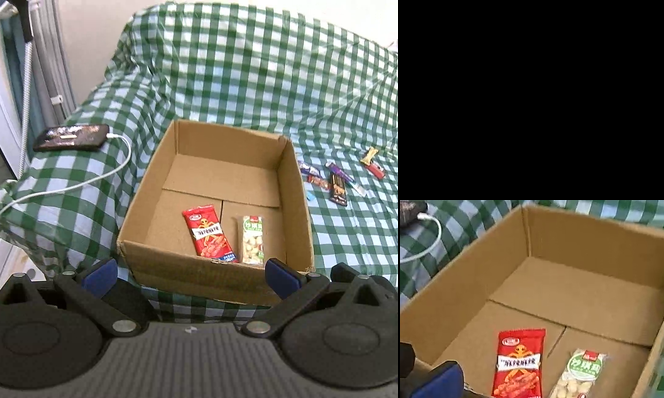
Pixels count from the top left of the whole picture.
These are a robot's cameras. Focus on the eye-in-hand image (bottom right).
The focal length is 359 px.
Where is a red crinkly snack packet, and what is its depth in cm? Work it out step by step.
Position in the image: (519, 368)
Endpoints: (495, 369), (541, 371)
Apparent size = √((541 - 495)² + (371 - 369)²) = 46 px
Physical size ≈ 5.8 cm
Depth = focal length × physical size / apparent size = 359 × 5.8 / 46 = 45.3 cm
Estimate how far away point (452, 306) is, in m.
0.467
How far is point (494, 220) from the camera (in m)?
0.678
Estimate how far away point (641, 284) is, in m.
0.570
